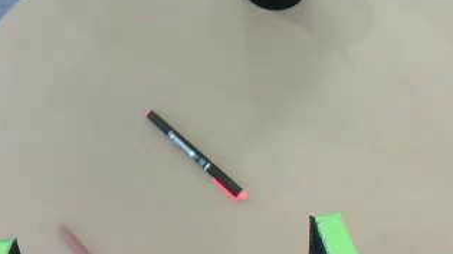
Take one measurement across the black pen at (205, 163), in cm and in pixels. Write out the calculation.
Physical span ≈ 13.5 cm
Edge pixels: (150, 111), (244, 200)
Span in the image = √((244 − 150)² + (200 − 111)²) = 129 px
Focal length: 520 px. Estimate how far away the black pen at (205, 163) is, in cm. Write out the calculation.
Depth = focal length × physical span ÷ span in the image = 520 × 13.5 ÷ 129 = 54.4 cm
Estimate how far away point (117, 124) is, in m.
0.556
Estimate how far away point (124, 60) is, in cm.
58.4
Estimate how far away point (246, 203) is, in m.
0.517
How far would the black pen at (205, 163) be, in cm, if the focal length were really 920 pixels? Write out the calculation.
Depth = focal length × physical span ÷ span in the image = 920 × 13.5 ÷ 129 = 96.3 cm
